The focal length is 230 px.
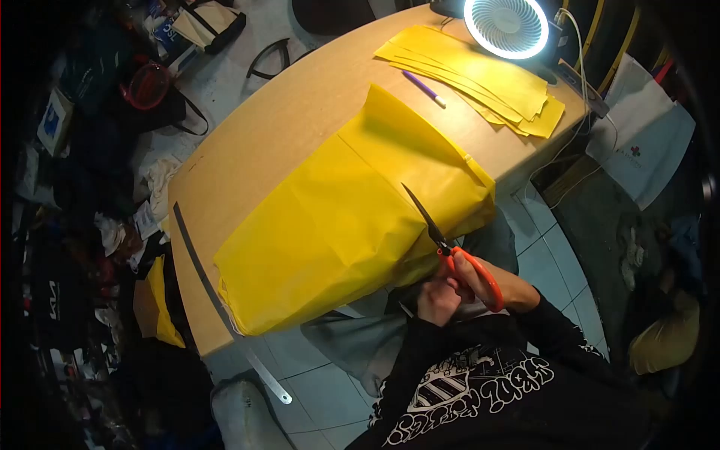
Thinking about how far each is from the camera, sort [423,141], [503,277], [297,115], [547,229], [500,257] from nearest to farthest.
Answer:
[503,277] < [423,141] < [297,115] < [500,257] < [547,229]

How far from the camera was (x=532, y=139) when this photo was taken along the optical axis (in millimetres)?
300

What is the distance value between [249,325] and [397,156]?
400 millimetres

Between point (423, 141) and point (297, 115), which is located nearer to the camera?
point (423, 141)

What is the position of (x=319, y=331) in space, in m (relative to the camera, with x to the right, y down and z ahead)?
(-0.128, 0.280, 0.593)

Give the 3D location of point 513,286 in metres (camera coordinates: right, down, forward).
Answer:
(0.186, 0.070, 0.240)

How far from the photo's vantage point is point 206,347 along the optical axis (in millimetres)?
399

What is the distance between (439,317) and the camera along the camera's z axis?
15.30 inches

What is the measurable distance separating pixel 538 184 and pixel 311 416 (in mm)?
1844

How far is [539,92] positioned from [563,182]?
0.670 meters

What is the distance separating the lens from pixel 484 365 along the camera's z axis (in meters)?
0.263

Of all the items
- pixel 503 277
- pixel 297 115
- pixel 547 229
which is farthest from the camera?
pixel 547 229

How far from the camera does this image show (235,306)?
38.4 centimetres

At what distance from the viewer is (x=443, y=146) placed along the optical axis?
32.0 centimetres

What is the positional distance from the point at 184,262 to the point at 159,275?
2.918ft

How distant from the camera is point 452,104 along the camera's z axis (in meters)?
0.351

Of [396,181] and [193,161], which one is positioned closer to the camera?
[396,181]

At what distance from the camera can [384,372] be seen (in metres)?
0.446

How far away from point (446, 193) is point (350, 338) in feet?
1.429

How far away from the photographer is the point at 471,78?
0.345 metres

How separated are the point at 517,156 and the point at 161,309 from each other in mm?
1618

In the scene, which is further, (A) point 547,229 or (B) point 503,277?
(A) point 547,229

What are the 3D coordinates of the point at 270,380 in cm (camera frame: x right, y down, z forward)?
(-18.1, 28.5, 34.3)
